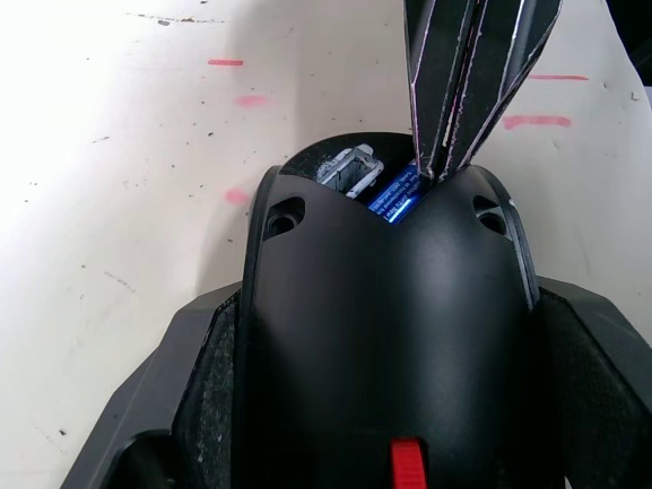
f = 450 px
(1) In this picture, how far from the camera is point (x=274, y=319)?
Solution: It's 7.9 centimeters away.
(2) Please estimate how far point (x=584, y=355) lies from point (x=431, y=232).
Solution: Around 3.3 centimeters.
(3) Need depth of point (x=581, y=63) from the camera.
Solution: 15.1 centimeters.
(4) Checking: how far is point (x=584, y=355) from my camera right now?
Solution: It's roughly 6.6 centimeters from the lens.
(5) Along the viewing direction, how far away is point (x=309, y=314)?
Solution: Approximately 7.9 centimeters.
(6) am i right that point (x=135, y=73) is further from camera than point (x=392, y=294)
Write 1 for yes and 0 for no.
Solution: 1
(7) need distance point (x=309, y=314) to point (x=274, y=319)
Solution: About 0.6 centimeters apart.
